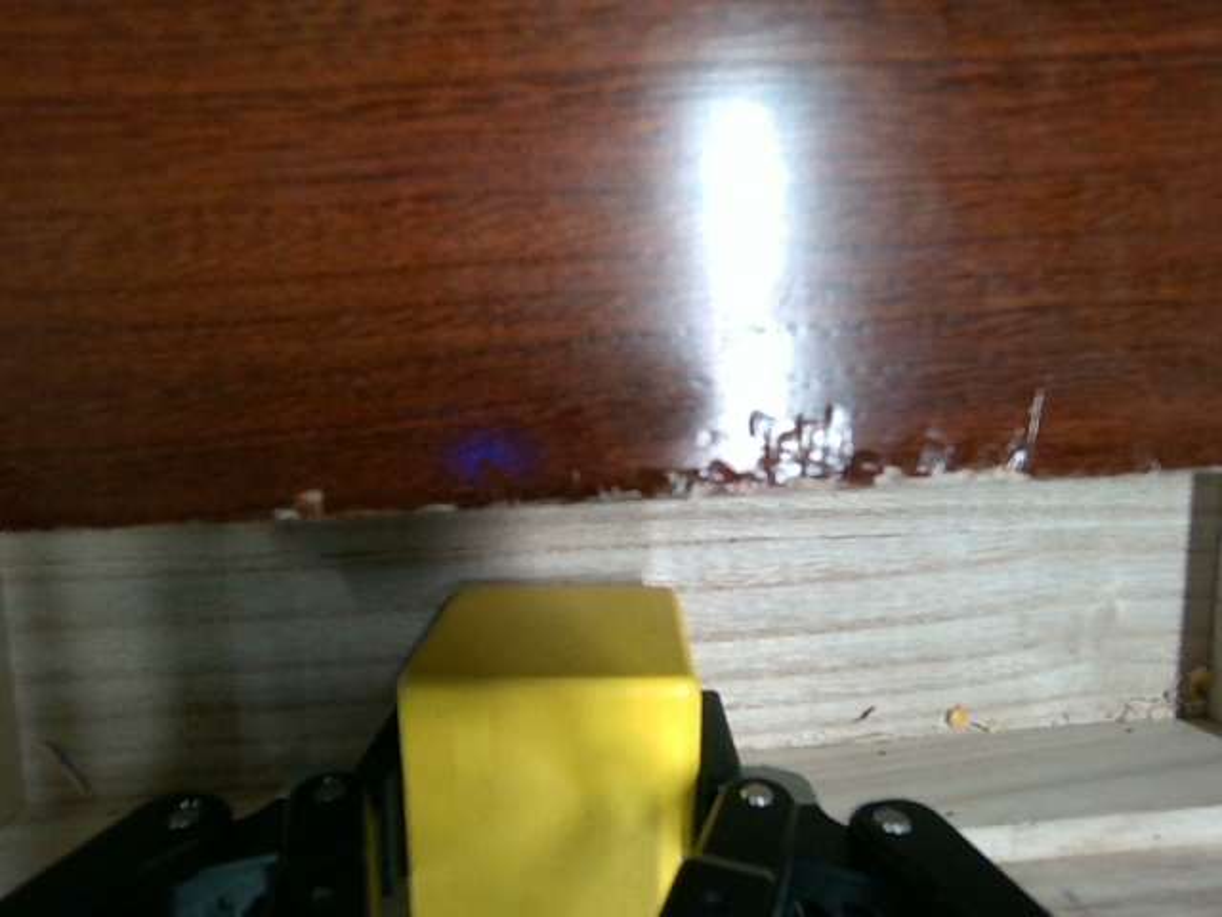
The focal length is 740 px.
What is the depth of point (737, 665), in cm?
18.6
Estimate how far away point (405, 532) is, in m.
0.174
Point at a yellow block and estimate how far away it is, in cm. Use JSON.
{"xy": [548, 698], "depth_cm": 11.9}
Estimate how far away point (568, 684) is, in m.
0.120
